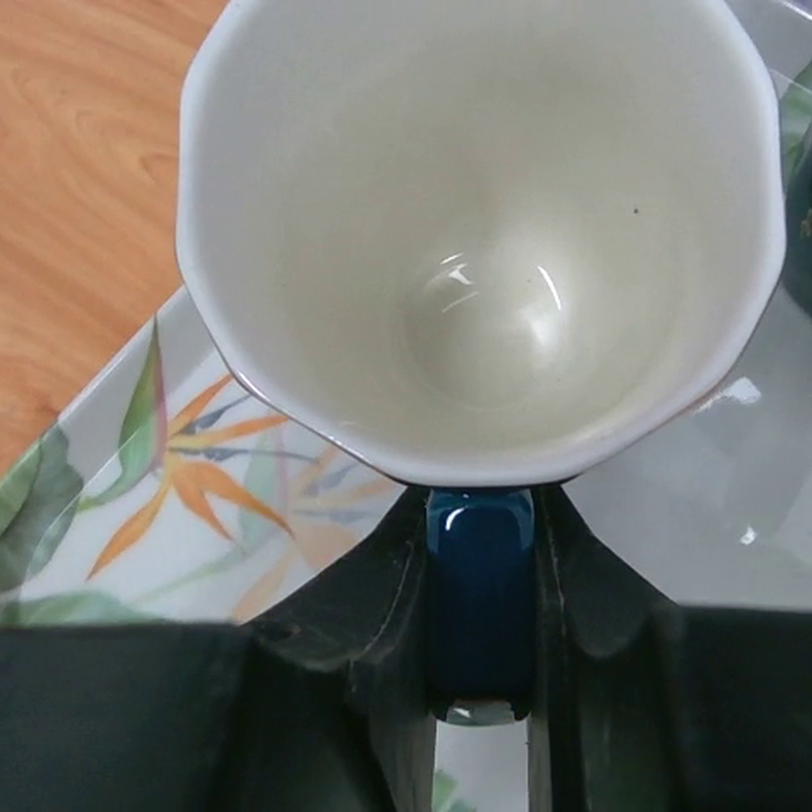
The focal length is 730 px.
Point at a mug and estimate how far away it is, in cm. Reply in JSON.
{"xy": [482, 215], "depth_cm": 13.6}
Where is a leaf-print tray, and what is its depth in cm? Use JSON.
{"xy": [787, 503], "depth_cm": 19.6}
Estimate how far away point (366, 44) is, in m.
0.11
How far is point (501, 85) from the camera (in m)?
0.12
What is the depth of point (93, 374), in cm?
22.2
